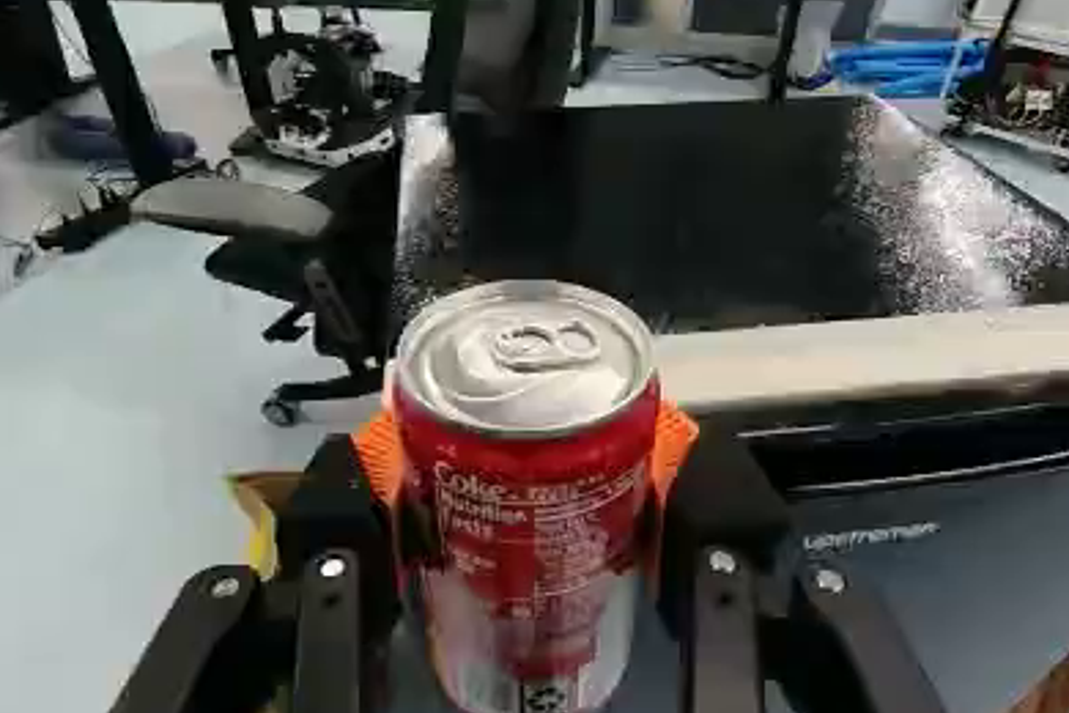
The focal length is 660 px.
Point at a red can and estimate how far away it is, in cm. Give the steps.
Location: (530, 558)
Edges: (423, 505), (642, 505)
Apparent size = 642 - 423 = 219 px
Physical size: about 4.7 cm
Depth = focal length * physical size / apparent size = 660 * 4.7 / 219 = 14.2 cm
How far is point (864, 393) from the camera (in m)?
0.325
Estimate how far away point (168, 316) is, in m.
1.653
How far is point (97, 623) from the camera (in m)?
1.026
